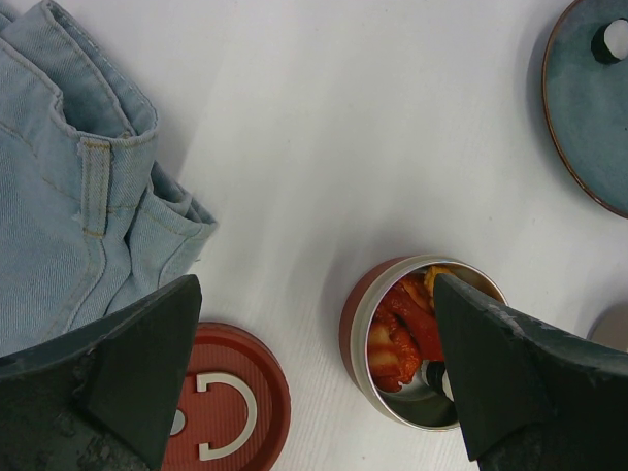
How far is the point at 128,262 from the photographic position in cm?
23.4

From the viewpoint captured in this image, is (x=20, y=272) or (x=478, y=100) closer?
(x=20, y=272)

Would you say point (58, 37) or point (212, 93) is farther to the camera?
point (212, 93)

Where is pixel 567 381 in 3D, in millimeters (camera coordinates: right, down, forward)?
(43, 25, 68)

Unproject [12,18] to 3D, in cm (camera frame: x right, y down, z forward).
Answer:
(-18.8, -13.6, 25.1)

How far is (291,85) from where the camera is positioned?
0.972ft

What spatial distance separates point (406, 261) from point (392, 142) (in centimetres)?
9.8

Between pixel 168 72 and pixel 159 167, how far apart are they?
6.8 centimetres

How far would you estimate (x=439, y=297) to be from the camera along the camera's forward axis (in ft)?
0.46

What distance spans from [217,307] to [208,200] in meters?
0.07

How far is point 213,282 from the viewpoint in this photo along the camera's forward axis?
10.90 inches

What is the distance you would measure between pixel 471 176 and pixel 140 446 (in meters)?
0.30

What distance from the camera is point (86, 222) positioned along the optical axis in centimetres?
20.9

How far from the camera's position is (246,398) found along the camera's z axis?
0.26 m

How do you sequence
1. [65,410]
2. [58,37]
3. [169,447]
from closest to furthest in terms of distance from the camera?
1. [65,410]
2. [58,37]
3. [169,447]

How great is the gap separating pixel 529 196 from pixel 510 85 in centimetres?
9.8

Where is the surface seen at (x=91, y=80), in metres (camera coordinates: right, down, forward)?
(-0.132, -0.091, 0.237)

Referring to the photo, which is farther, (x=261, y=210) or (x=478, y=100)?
(x=478, y=100)

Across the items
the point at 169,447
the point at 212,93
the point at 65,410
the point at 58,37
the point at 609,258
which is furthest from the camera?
the point at 609,258

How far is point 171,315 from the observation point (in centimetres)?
12.0

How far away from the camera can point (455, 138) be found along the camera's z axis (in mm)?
327

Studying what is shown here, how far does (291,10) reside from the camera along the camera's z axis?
0.980 ft

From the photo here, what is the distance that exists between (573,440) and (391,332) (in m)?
0.20
